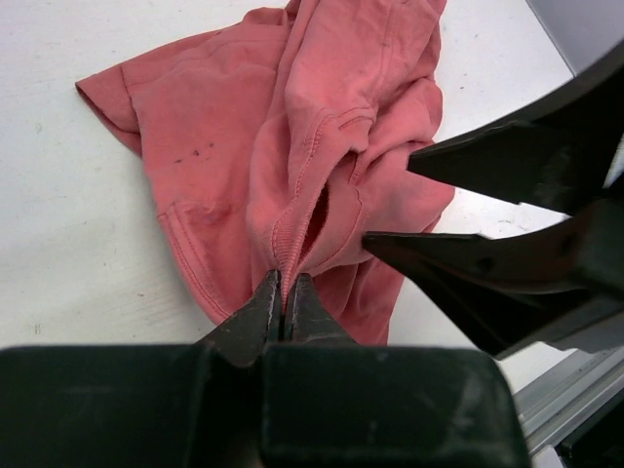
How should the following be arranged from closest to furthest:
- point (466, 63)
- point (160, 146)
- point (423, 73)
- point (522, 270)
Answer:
point (522, 270)
point (160, 146)
point (423, 73)
point (466, 63)

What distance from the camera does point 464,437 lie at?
30mm

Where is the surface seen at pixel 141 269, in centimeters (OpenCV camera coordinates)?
(-12.0, 2.4, 28.1)

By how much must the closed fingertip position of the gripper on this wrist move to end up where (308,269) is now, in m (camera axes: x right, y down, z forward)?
(0.007, -0.003, 0.011)

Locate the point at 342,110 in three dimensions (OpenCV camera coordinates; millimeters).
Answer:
(24, -81, 245)

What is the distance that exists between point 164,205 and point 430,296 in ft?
0.626

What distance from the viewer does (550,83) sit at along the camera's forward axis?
482 millimetres

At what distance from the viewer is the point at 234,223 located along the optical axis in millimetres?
273

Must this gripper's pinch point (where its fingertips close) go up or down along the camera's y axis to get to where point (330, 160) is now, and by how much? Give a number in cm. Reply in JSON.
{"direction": "up", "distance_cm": 5.6}

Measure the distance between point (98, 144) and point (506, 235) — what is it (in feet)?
1.264

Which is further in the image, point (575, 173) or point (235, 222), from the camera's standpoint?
point (235, 222)

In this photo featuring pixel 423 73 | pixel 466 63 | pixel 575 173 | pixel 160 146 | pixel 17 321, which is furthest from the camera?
pixel 466 63

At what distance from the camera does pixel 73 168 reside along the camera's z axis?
28.8 cm

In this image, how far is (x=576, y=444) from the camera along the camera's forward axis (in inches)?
13.24

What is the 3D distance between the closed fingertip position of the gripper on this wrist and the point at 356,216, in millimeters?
68

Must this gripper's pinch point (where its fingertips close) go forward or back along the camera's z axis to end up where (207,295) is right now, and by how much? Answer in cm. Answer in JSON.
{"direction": "forward", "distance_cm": 9.1}

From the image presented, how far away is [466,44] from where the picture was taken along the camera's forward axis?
0.457 m

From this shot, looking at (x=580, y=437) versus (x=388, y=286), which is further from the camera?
(x=580, y=437)

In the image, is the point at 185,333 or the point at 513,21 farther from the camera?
the point at 513,21

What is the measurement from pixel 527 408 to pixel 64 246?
1.333ft

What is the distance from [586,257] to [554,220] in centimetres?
38.5

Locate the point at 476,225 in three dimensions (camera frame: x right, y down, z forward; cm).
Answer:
(17.2, -1.2, 38.1)

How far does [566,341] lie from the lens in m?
0.127

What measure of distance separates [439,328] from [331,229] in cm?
20.3

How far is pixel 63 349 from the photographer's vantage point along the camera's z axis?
3.5 cm

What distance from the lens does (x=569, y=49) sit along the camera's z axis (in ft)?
1.798

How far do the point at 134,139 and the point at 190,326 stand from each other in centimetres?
15.5
